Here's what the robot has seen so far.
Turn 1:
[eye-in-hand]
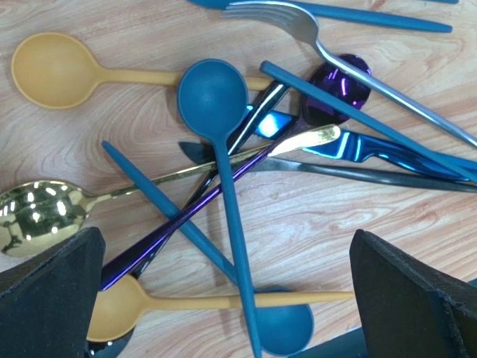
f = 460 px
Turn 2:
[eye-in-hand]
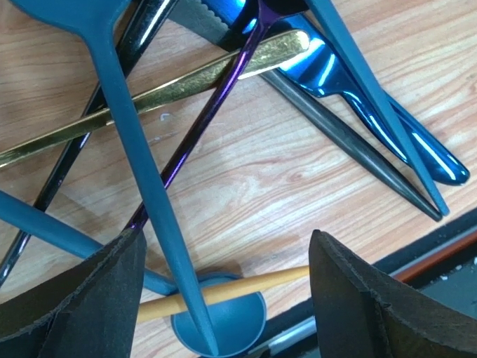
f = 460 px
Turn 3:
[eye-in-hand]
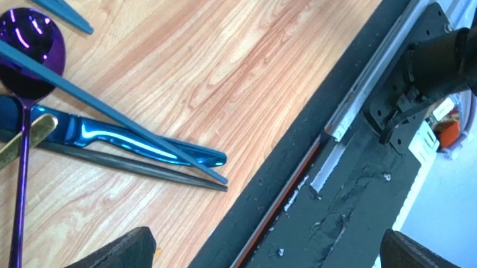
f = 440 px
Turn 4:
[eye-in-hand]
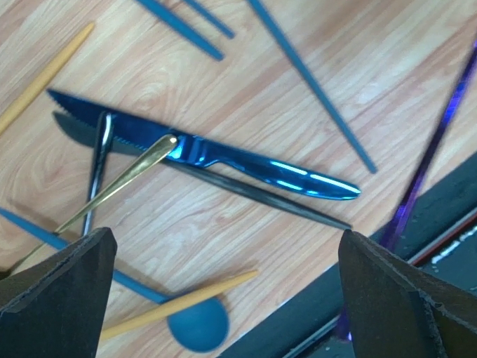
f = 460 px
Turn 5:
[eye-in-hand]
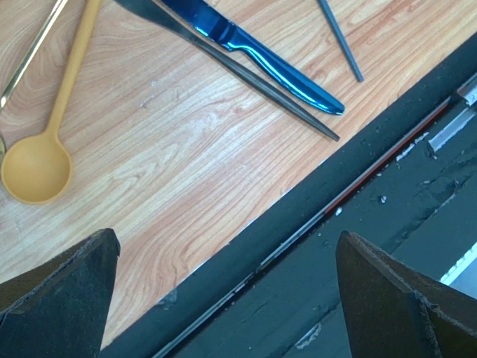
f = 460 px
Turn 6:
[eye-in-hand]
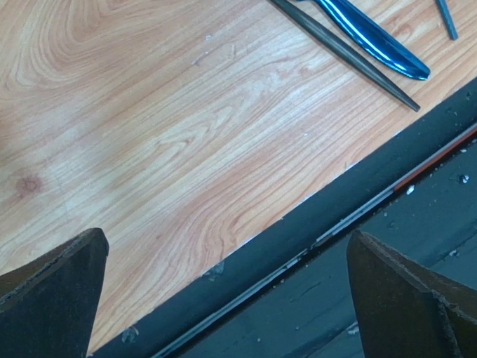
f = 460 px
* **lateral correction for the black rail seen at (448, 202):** Right
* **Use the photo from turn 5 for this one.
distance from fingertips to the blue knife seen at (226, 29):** 0.218 m
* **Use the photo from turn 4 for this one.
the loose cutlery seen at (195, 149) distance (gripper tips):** 0.159 m
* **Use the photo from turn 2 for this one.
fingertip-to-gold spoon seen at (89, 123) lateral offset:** Left by 0.044 m
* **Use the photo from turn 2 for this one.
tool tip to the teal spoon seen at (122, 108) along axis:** 0.026 m
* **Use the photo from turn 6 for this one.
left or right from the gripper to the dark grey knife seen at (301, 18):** Right
